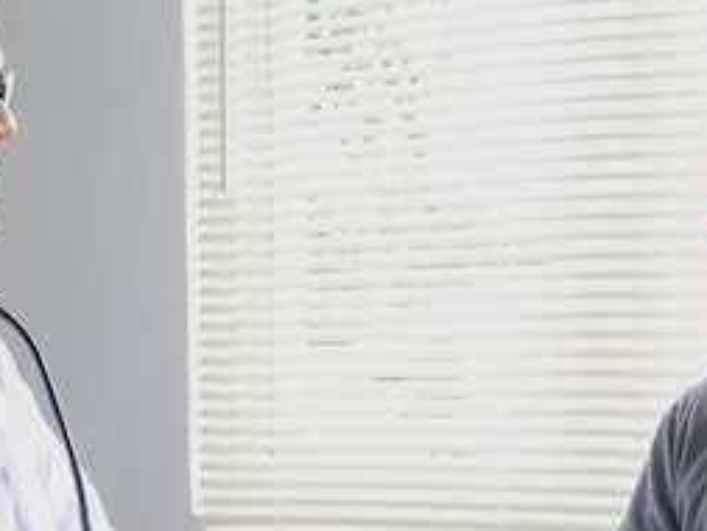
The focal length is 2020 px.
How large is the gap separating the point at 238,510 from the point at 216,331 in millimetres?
269

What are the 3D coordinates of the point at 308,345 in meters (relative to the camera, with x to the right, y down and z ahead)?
(-0.06, 0.12, 2.94)

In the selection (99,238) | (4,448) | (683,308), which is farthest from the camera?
(99,238)

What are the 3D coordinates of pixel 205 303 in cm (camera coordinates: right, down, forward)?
(-22, 6, 302)

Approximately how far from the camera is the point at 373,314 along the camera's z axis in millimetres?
2882

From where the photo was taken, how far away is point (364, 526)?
2.87m

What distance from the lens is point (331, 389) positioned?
291 centimetres

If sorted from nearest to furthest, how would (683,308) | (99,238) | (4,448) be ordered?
(4,448) → (683,308) → (99,238)

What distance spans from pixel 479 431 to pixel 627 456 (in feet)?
0.73

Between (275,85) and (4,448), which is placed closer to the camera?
(4,448)

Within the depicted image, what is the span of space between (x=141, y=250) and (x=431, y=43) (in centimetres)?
57

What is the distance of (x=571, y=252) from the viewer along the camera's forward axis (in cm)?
271

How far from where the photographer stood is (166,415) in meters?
3.05

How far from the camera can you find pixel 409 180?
2.84 metres

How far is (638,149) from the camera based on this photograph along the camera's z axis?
105 inches

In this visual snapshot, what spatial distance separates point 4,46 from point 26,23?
0.18ft

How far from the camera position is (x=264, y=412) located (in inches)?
117

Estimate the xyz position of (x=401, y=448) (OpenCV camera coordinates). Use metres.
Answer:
(0.07, 0.26, 2.84)

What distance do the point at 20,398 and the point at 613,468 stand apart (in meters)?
0.93

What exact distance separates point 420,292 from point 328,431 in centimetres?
25

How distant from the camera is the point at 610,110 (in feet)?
8.84

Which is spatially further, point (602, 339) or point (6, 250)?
point (6, 250)

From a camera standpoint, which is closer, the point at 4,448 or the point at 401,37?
the point at 4,448
